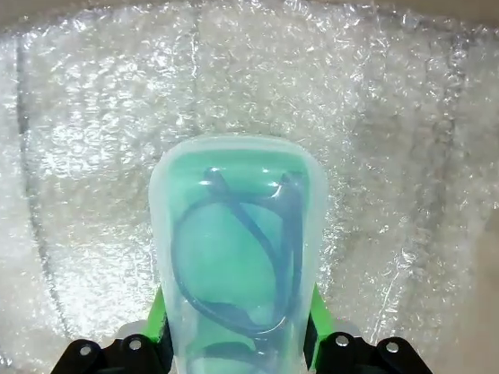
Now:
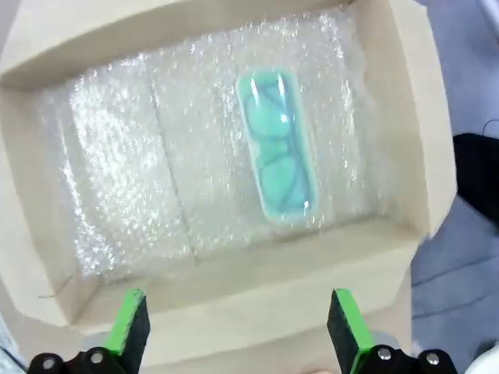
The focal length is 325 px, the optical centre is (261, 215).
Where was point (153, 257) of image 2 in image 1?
[29, 365]
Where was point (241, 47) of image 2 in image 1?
[217, 58]
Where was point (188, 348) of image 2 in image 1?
out of view
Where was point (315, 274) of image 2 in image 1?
out of view
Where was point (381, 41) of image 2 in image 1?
out of view
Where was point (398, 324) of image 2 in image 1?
out of view
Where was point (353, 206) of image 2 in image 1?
out of view
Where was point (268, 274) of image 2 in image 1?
out of view
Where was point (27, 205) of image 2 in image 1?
out of view
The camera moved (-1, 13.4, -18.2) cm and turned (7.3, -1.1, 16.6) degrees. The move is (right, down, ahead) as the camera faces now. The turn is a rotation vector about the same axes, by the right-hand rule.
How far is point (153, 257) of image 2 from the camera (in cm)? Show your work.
Match in image 1: (29, 365)
Lens distortion: too large to triangulate
Estimated depth ≈ 34.8 cm
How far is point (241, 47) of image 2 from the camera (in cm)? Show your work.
Match in image 1: (217, 58)
Lens distortion: too large to triangulate
Estimated depth ≈ 30.6 cm
